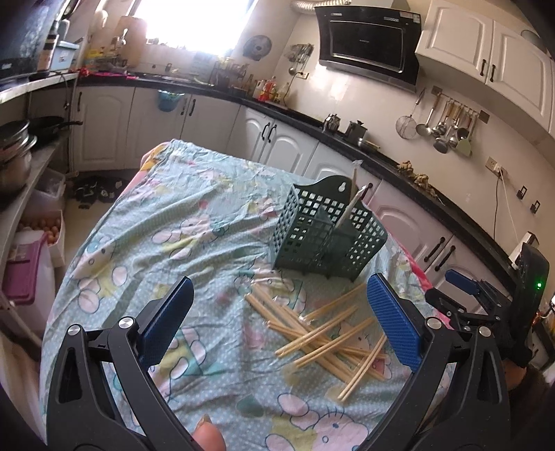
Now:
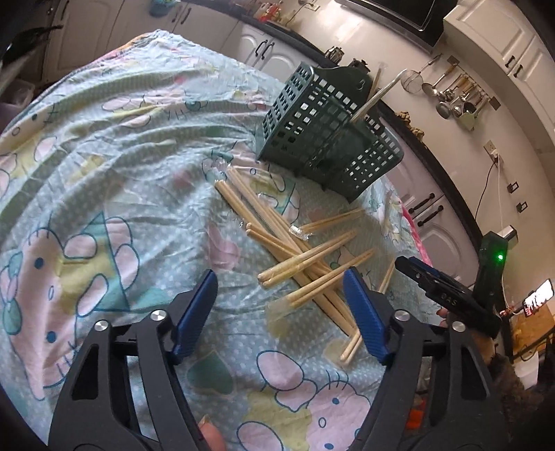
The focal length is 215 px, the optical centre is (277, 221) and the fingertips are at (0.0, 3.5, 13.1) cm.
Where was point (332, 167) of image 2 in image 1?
[334, 257]
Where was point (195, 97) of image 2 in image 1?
[219, 221]
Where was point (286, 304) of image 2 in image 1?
[294, 365]
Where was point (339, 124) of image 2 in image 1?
[331, 226]
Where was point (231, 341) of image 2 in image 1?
[262, 388]
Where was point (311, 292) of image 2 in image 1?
[313, 357]
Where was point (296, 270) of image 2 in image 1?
[300, 346]
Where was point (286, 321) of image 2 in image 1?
[297, 376]
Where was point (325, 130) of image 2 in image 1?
[321, 232]
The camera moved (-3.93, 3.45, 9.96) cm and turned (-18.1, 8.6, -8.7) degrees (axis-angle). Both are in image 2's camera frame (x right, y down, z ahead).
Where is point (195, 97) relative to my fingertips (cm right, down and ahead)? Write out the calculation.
Same point in image 1: (219, 221)
Lens distortion: too large to triangulate
Depth by eye ≈ 24.6 cm
Right of the camera ≈ -11.3 cm
Down from the camera ≈ -17.1 cm
Offset = (right, down, depth) - fingertips = (-11.3, -17.1, 24.6) - (0.0, 3.5, 13.1) = (-11.3, -20.6, 11.5) cm
Would the fingertips close on that exact spot? no
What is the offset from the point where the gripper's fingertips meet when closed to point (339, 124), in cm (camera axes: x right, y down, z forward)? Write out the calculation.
Same point in image 1: (331, 226)
Lens distortion: too large to triangulate
Depth by eye ≈ 21.7 cm
Right of the camera ≈ 7.0 cm
Down from the camera ≈ -10.9 cm
Offset = (right, down, depth) - fingertips = (7.0, -10.9, 21.7) - (0.0, 3.5, 13.1) = (7.0, -14.4, 8.6) cm
Would the fingertips close on that exact spot? no
